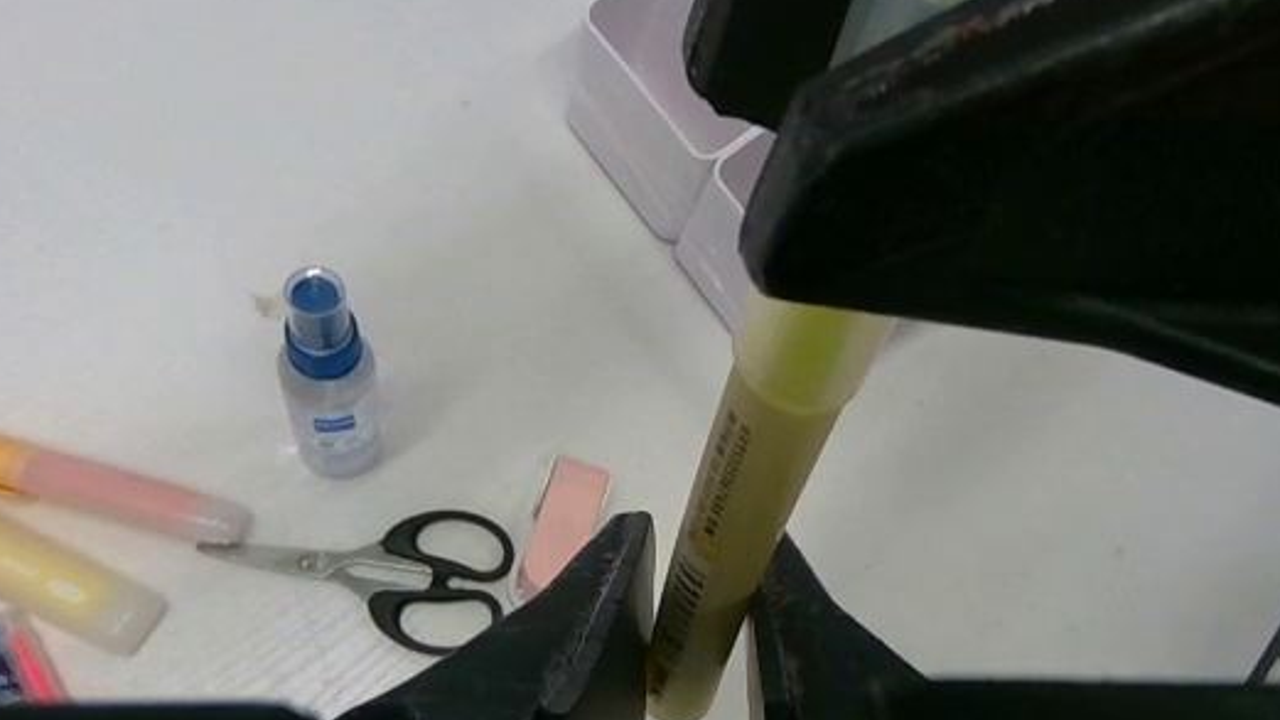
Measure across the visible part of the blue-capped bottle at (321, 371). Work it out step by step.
Actual size ≈ 2.9 cm
Opposite edges: (281, 375), (374, 368)
Size in the image = √((374 − 281)² + (375 − 368)²) = 93 px
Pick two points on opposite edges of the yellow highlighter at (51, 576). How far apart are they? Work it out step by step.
Actual size ≈ 2.4 cm
Opposite edges: (34, 612), (66, 548)
Size in the image = √((66 − 34)² + (612 − 548)²) = 72 px
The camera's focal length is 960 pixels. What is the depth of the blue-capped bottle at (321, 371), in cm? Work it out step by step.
Depth = focal length × actual size ÷ size in the image = 960 × 2.9 ÷ 93 = 29.9 cm
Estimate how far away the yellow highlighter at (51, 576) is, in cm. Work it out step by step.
Depth = focal length × actual size ÷ size in the image = 960 × 2.4 ÷ 72 = 32.0 cm
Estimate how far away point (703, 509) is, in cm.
10.6
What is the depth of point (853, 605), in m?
0.44
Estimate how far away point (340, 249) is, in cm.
42.3
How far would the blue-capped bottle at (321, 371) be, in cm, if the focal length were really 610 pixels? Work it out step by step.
Depth = focal length × actual size ÷ size in the image = 610 × 2.9 ÷ 93 = 19.0 cm
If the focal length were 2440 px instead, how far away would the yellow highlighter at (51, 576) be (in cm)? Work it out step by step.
Depth = focal length × actual size ÷ size in the image = 2440 × 2.4 ÷ 72 = 81.3 cm
